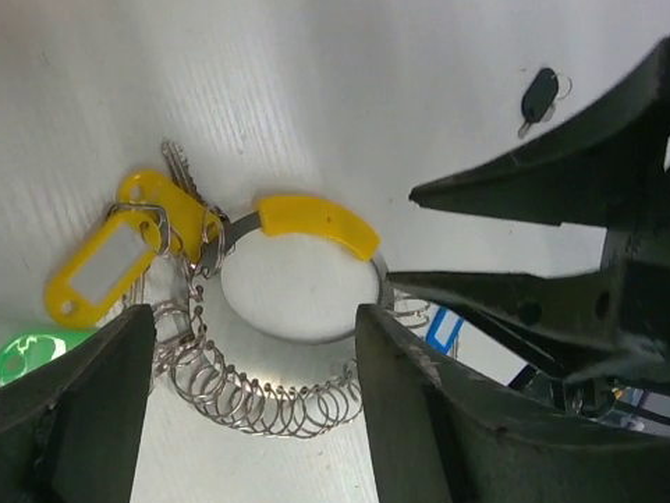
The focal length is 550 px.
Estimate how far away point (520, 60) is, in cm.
36.0
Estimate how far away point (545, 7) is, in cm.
37.5
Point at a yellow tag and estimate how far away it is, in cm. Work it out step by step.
Position in the image: (114, 257)
Edge pixels: (56, 321), (151, 217)
Apparent span = √((151 - 56)² + (321 - 217)²) = 141 px
Actual span ≈ 5.0 cm
Distance = focal length · actual span / apparent span = 550 · 5.0 / 141 = 19.5 cm
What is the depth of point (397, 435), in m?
0.102
